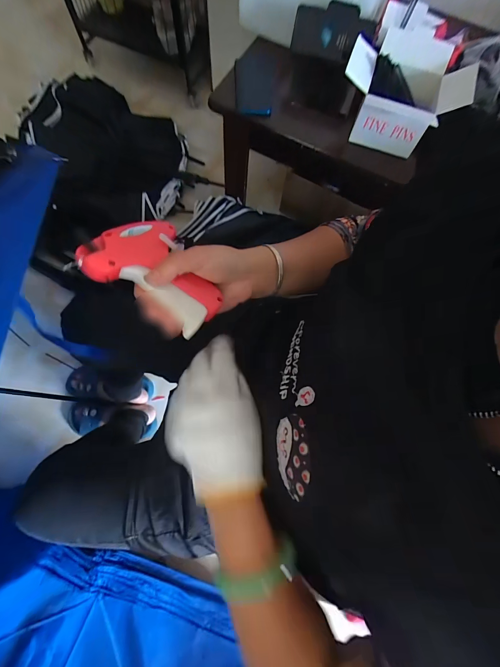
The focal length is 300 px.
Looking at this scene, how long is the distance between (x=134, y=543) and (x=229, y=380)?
1.001 ft

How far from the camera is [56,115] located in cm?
105.5

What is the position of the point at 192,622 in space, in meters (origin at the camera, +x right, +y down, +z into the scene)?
(-0.116, 0.585, 0.617)

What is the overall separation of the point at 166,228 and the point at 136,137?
1015mm

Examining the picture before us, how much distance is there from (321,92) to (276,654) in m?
0.94

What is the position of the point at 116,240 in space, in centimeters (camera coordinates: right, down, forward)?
(-12.1, -8.5, 27.8)

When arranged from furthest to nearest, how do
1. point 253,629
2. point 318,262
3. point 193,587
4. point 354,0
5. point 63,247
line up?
point 63,247 > point 193,587 > point 354,0 > point 318,262 > point 253,629

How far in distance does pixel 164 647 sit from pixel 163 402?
53.4cm

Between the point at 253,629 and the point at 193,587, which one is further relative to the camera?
the point at 193,587

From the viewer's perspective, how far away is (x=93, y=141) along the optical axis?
3.351 feet

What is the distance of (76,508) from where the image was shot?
0.42m

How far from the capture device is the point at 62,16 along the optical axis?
1310 millimetres

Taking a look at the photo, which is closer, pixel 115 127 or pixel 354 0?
pixel 354 0

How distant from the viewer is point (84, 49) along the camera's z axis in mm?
1349

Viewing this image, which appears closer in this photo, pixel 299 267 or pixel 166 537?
pixel 299 267

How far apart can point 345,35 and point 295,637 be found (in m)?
0.92

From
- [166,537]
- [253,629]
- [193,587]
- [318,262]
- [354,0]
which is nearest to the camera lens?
[253,629]

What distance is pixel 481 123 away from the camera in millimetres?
621

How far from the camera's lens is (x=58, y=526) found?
0.41 m

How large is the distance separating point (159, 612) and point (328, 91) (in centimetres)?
116.4

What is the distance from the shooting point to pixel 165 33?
1.13m

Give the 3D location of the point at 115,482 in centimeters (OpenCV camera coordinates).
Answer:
(-19.2, 21.2, 43.4)

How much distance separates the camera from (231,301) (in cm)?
33.4
